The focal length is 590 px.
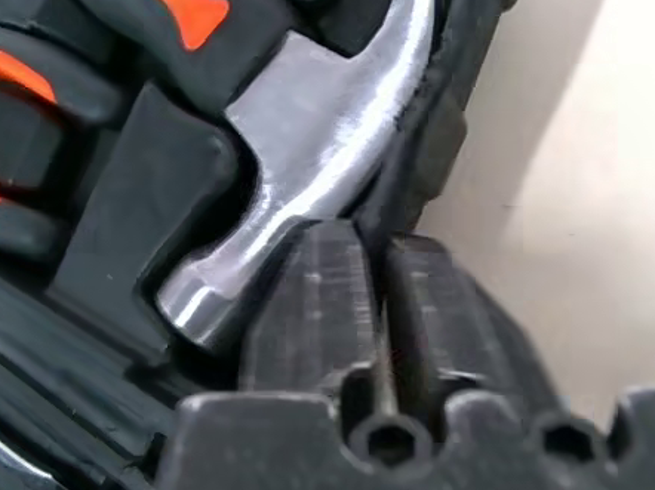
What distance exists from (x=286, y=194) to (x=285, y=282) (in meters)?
0.040

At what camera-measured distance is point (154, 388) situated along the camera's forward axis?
9.5 cm

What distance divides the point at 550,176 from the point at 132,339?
0.294 feet

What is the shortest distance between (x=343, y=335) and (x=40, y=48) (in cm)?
12.1

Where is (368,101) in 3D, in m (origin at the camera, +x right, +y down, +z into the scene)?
(0.007, -0.024, 0.099)

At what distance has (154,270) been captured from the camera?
0.396 ft

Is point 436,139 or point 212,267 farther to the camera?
point 212,267

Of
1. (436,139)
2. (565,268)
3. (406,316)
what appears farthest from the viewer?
(565,268)

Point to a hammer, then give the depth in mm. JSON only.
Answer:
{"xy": [334, 126], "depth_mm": 107}

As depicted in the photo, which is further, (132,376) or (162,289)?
(162,289)

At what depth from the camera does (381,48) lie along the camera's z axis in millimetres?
101

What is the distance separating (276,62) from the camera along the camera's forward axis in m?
0.122

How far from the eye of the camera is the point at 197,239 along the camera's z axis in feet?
0.402

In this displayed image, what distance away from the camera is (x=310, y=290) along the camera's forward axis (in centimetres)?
6.7

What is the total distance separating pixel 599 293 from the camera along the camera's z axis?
11.2cm

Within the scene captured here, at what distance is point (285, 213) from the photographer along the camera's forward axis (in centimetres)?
10.8

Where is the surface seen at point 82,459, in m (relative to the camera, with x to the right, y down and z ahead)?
(-0.043, 0.038, 0.105)

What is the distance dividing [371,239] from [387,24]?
0.041 metres
